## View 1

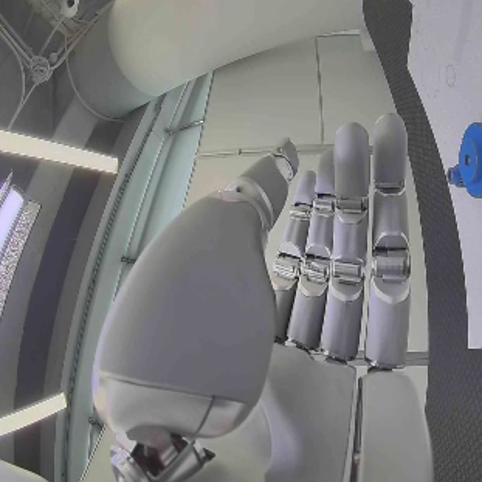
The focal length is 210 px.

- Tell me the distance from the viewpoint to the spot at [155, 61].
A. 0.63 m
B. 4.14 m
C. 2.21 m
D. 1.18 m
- D
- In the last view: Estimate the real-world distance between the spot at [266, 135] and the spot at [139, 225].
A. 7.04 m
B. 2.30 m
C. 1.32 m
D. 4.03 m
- C
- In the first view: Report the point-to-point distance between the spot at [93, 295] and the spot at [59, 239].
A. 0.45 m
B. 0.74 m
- A
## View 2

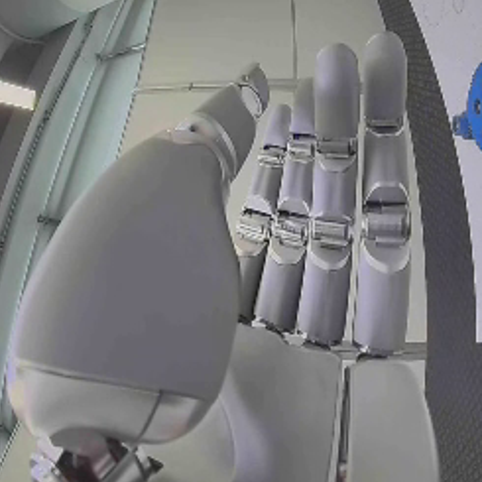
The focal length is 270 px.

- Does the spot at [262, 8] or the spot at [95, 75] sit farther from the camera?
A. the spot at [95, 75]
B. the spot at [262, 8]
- A
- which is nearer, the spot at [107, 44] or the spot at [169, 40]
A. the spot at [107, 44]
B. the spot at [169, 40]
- B
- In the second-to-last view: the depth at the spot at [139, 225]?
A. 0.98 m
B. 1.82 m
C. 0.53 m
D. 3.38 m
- B
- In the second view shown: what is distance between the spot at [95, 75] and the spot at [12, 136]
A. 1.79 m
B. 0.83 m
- B
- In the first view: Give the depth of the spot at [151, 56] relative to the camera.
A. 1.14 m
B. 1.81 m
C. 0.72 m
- A
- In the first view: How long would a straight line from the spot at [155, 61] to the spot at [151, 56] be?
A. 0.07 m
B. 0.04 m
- B
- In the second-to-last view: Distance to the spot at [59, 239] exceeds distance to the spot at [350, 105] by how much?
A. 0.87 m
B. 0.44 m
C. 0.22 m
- C
